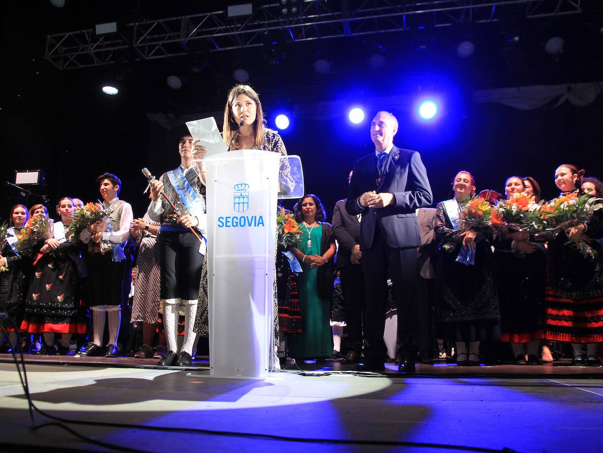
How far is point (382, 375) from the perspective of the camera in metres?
3.30

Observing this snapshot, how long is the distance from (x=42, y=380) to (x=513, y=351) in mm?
4247

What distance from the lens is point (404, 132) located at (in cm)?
911

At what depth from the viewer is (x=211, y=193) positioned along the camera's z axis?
2857mm

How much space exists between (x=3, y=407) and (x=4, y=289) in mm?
4535

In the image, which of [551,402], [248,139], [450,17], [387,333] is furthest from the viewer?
[450,17]

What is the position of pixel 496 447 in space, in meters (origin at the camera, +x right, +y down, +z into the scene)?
(0.56, 0.63, 1.38)

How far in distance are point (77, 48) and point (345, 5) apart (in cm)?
474

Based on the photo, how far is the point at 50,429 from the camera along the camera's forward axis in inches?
57.9

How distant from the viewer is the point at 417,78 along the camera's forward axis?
8535 mm

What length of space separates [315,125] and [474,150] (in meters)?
3.10

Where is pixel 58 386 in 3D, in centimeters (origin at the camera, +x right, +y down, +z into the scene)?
(-127, 84, 247)

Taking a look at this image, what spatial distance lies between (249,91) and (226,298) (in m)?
1.41

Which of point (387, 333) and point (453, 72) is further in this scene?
point (453, 72)

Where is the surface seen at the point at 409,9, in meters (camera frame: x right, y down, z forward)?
(1.59, -3.20, 7.07)

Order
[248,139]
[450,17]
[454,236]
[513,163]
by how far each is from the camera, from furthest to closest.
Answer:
[513,163], [450,17], [454,236], [248,139]

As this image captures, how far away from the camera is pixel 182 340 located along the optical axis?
614 cm

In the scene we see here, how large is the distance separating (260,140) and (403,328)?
179cm

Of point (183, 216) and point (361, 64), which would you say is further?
point (361, 64)

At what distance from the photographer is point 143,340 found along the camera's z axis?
16.1ft

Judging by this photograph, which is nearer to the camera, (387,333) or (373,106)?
(387,333)

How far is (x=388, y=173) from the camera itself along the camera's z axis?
3960mm

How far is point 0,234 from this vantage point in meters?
5.51
